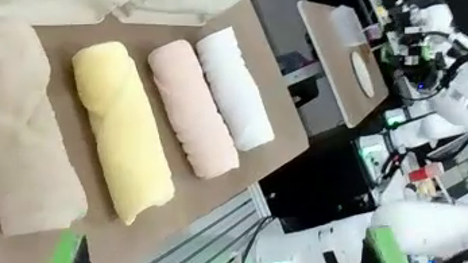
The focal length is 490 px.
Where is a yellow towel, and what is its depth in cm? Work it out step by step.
Pixel: (111, 92)
Endpoints: (97, 44), (148, 206)
Span in the image = √((148 − 97)² + (206 − 44)²) = 170 px
True span ≈ 20.5 cm
Depth = focal length × true span / span in the image = 490 × 20.5 / 170 = 59.1 cm
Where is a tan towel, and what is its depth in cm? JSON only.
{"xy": [37, 193], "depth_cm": 40.8}
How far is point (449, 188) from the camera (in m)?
2.792
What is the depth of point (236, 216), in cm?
108.5
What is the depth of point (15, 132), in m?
0.412
